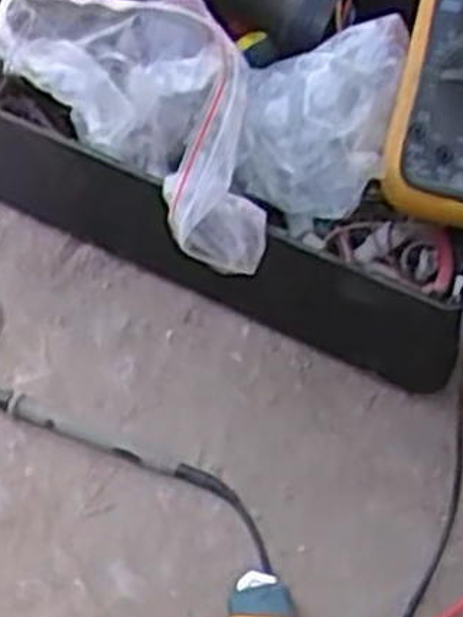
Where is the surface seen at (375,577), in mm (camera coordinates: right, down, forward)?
(70, 131, 524)

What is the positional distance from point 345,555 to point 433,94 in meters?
0.251

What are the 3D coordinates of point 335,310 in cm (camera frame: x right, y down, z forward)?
(5.3, 0.1, 55.9)

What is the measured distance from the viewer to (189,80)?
1.830ft

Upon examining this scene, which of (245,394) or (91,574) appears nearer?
(91,574)

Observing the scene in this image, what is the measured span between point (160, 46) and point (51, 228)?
0.146 meters

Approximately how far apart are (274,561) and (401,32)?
302mm

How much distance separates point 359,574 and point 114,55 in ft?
0.968

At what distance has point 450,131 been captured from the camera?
58.1 cm

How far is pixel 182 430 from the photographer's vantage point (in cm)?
56.9

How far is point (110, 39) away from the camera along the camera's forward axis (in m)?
0.580

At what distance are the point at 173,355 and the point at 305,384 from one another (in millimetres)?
75

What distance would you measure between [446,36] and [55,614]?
1.210ft

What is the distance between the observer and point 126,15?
0.574 m

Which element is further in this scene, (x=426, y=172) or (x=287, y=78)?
(x=287, y=78)

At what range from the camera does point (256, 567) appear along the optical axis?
0.528 metres

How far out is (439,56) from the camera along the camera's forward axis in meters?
0.603

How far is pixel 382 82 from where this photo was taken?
619mm

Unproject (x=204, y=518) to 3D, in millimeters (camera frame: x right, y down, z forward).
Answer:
(-14, 106, 548)

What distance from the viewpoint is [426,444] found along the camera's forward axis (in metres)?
0.574
